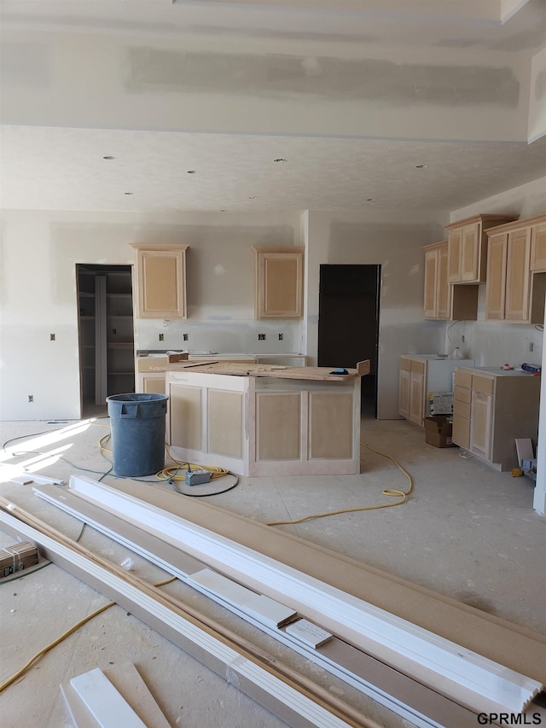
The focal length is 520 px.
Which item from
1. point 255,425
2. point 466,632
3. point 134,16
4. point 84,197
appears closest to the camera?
point 466,632

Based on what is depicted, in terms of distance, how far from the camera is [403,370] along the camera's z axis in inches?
279

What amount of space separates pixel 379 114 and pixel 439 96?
1.59 feet

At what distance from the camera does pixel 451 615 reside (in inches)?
94.0

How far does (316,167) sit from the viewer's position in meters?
4.82

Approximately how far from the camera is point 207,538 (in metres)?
3.01

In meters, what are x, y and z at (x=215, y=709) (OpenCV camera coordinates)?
(-0.22, 1.30, 1.95)

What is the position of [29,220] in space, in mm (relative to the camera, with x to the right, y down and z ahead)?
(-3258, -1917, 6922)

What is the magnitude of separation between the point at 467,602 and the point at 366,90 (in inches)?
139

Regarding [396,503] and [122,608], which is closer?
[122,608]

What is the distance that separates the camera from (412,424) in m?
6.97

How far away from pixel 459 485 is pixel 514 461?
78 cm

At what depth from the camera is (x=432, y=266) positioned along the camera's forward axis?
687cm

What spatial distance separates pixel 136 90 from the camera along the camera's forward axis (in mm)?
3725

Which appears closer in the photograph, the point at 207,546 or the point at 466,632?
the point at 466,632

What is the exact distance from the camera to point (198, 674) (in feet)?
7.03

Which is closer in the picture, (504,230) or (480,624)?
(480,624)

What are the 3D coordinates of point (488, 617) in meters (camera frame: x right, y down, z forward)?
(1.01, 1.18, 2.42)

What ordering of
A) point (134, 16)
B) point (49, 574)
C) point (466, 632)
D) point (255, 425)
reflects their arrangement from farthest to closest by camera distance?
point (255, 425)
point (134, 16)
point (49, 574)
point (466, 632)

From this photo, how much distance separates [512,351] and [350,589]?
13.1 ft

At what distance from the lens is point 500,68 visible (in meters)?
3.94

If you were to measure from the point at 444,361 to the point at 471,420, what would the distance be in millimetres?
1252

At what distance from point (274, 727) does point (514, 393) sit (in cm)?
396
